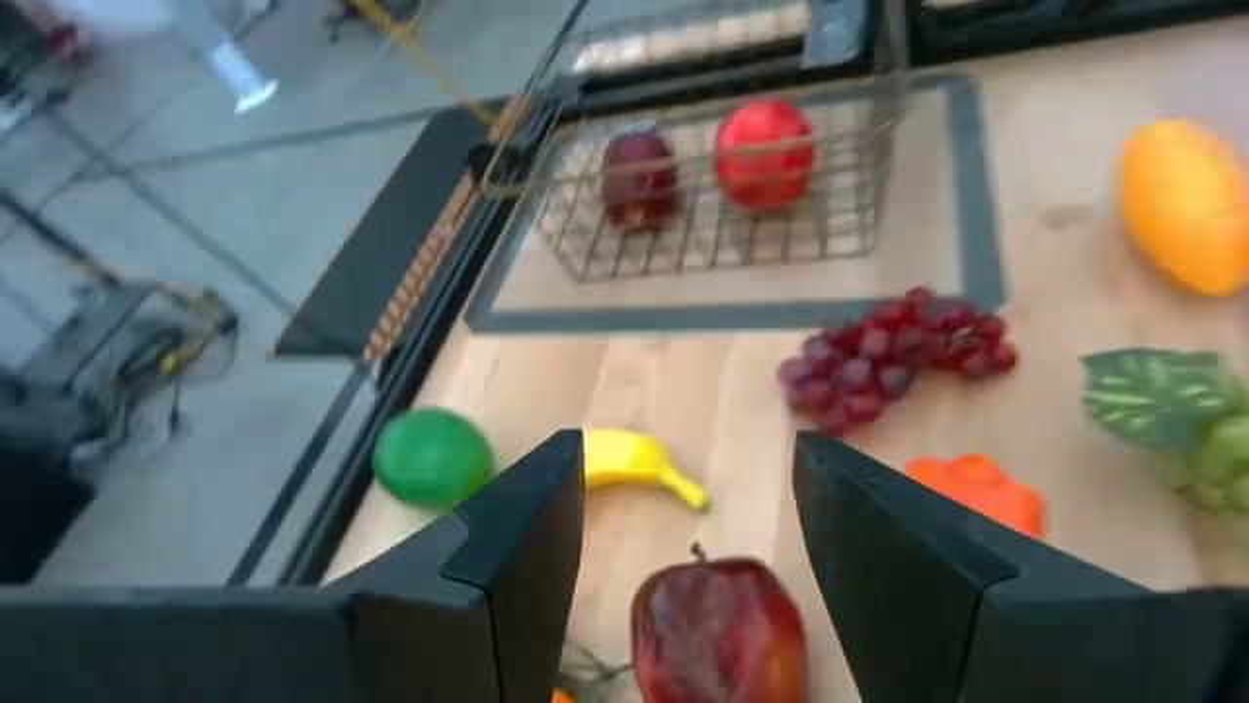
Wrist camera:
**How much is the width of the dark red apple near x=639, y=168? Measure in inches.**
The estimated width of the dark red apple near x=639, y=168 is 2.4 inches.

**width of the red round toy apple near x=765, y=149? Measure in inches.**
The width across the red round toy apple near x=765, y=149 works out to 2.7 inches.

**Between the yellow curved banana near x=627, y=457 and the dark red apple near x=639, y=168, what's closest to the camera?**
When the yellow curved banana near x=627, y=457 and the dark red apple near x=639, y=168 are compared by distance to the camera, the closer is the yellow curved banana.

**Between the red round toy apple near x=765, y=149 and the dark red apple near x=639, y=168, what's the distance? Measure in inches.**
The 3D distance between the red round toy apple near x=765, y=149 and the dark red apple near x=639, y=168 comes to 4.0 inches.

